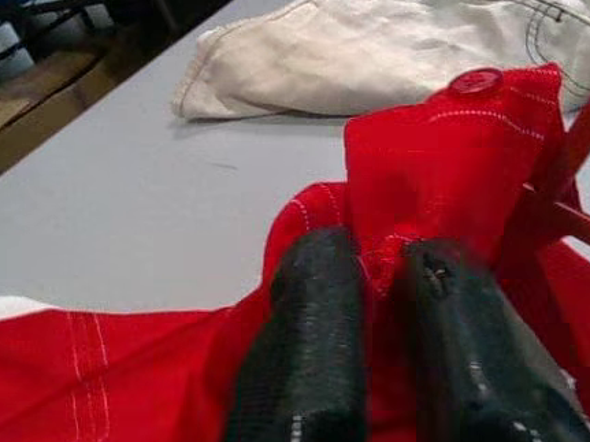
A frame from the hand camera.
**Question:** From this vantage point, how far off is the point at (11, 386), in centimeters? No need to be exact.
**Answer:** 31

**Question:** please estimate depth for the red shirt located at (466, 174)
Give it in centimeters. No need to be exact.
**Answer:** 10

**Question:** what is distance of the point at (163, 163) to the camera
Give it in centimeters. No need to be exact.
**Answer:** 47

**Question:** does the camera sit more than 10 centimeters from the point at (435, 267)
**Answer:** Nope.

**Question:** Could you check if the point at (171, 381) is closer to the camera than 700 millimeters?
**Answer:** Yep.

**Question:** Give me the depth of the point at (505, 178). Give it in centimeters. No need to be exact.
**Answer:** 11

